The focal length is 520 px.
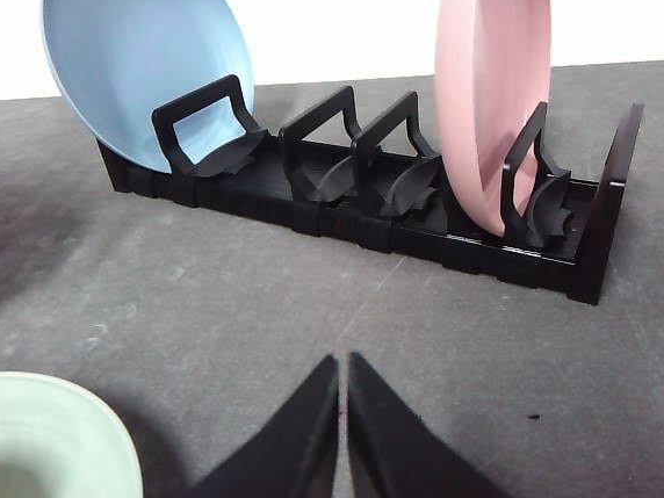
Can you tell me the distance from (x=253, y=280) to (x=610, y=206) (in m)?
0.216

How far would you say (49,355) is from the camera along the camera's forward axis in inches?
12.10

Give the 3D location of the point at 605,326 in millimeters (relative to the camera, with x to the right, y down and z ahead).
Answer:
(150, 43, 288)

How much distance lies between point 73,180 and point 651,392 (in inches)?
19.25

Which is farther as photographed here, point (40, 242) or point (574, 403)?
point (40, 242)

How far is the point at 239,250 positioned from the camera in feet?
1.251

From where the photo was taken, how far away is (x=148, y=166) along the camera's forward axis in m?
0.427

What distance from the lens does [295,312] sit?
320 mm

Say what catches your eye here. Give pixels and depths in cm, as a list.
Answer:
- pink plate (491,91): 35.7 cm
- blue plate (145,57): 45.7 cm
- black dish rack (367,195): 35.7 cm

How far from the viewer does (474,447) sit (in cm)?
23.5

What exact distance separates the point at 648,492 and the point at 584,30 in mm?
596

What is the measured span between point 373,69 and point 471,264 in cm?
43.5

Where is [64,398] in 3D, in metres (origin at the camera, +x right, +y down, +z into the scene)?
(-0.126, 0.070, 0.251)

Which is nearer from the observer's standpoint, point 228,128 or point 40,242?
point 40,242

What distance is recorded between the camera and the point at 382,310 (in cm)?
31.5

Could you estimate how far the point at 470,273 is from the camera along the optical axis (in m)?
0.337

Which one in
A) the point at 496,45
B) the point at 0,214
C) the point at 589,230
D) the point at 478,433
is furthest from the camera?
the point at 0,214

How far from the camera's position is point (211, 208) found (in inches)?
17.12
